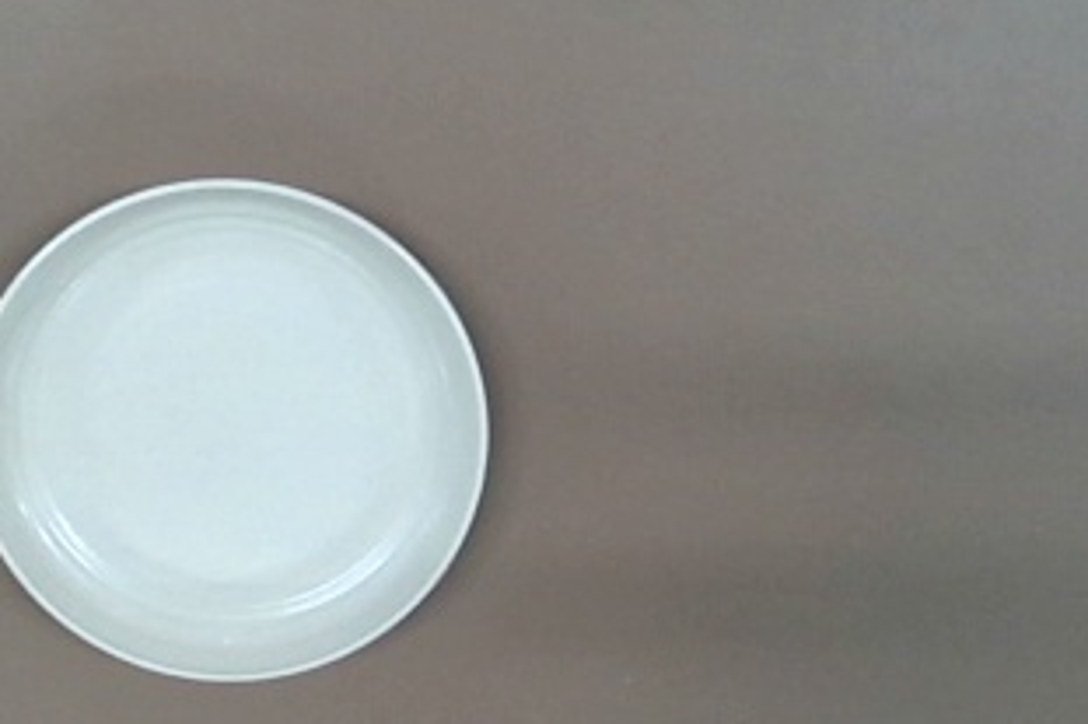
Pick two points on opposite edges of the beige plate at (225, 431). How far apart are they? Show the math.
Real size ≈ 20.0 cm
Opposite edges: (227, 180), (227, 680)
Apparent size = 680 − 180 = 500 px
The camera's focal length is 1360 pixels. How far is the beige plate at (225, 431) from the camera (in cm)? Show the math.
Distance from the camera = focal length × real size / apparent size = 1360 × 20.0 / 500 = 54.4 cm
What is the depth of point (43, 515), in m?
0.54
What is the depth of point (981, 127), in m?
0.51
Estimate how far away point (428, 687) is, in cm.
56.8
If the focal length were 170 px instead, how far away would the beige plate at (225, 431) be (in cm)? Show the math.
Distance from the camera = focal length × real size / apparent size = 170 × 20.0 / 500 = 6.8 cm
